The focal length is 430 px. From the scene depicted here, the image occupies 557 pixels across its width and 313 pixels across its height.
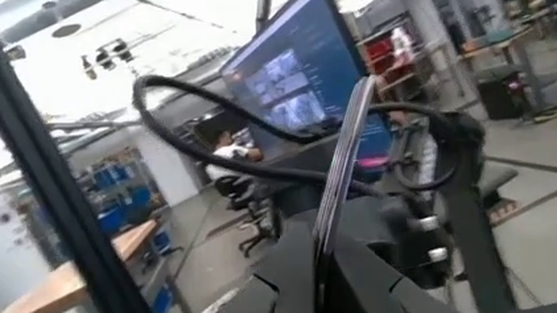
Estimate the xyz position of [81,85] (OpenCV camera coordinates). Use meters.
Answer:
(-2.101, -0.755, 4.565)

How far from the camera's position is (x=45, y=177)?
40.4 centimetres

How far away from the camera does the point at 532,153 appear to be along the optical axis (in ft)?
11.933

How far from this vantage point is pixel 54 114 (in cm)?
449.5

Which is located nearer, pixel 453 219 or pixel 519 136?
pixel 453 219

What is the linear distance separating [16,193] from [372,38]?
167.51 inches

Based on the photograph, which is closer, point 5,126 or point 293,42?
point 5,126

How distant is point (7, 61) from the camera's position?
1.350 ft

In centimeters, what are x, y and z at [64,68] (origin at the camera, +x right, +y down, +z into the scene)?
(-224.3, -92.1, 448.4)

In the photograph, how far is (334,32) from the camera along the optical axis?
0.807 meters

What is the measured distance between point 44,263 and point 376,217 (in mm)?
4369

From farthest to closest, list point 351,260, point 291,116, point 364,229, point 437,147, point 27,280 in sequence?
point 27,280, point 291,116, point 437,147, point 364,229, point 351,260

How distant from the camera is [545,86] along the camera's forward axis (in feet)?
14.967

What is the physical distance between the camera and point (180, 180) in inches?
202.61

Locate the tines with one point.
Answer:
[342,155]

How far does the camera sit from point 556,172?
10.280 feet

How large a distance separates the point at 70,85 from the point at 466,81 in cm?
458.8

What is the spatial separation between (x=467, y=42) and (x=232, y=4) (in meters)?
2.837
